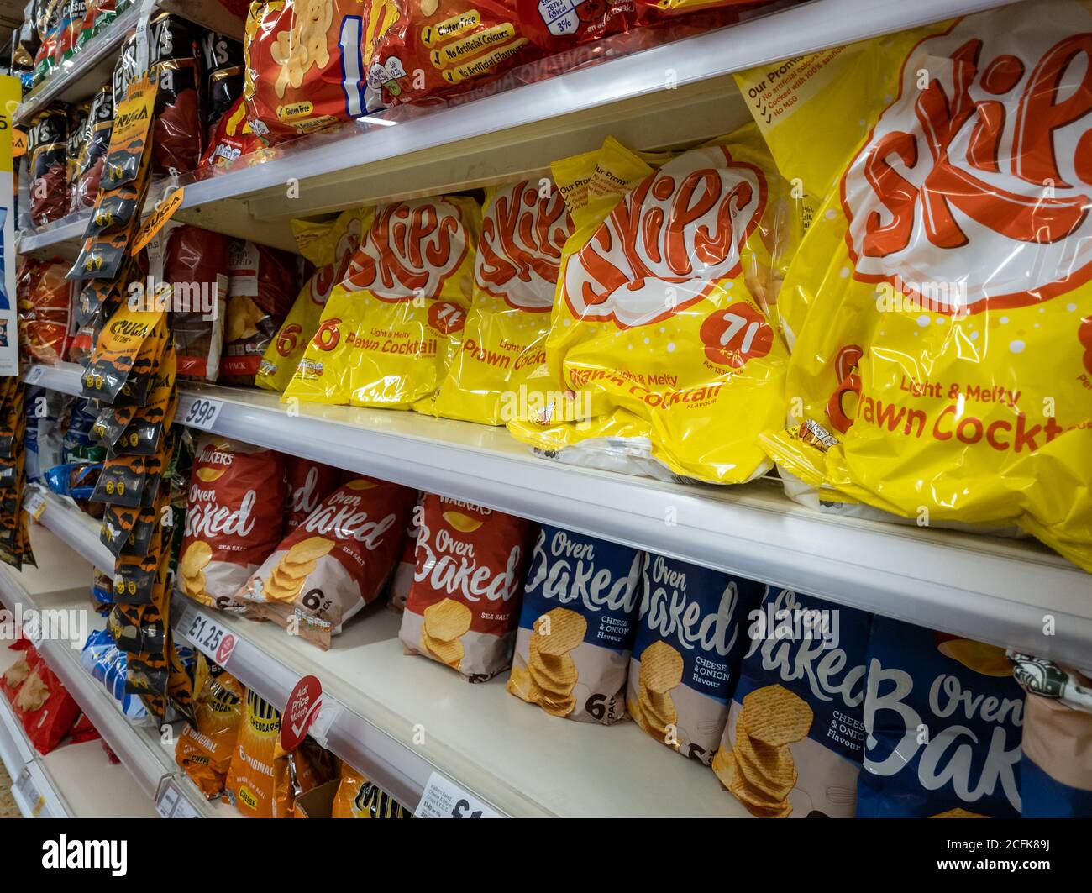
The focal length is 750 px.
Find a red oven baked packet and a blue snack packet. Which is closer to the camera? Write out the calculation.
Red oven baked packet: pixel (466, 586), depth ≈ 88.0 cm
Blue snack packet: pixel (798, 711), depth ≈ 65.4 cm
Depths: 65.4 < 88.0
Answer: blue snack packet
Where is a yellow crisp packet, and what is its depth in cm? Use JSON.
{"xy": [673, 317], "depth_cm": 66.6}
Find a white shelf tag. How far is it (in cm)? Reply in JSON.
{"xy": [451, 801], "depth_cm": 66.5}
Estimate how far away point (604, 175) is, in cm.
74.1
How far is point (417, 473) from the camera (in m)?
0.714
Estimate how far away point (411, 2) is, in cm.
70.6
